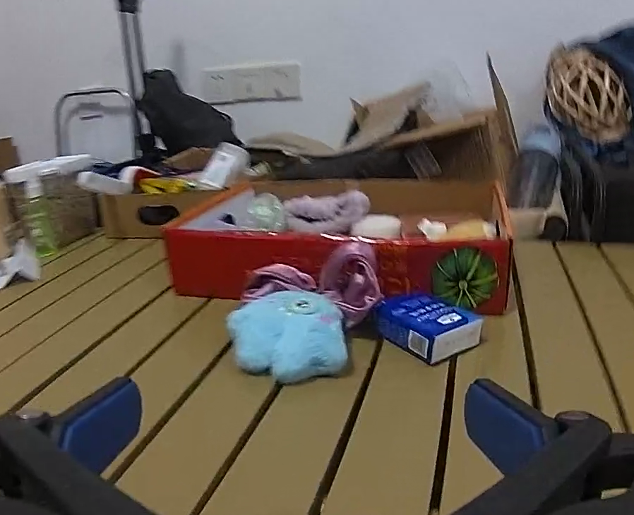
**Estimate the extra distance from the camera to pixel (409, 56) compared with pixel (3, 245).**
~426 millimeters

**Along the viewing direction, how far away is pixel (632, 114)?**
~846 millimeters

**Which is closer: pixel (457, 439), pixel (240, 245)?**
Pixel (457, 439)

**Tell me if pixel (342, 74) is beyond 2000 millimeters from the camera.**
No

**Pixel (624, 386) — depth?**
~312 millimeters

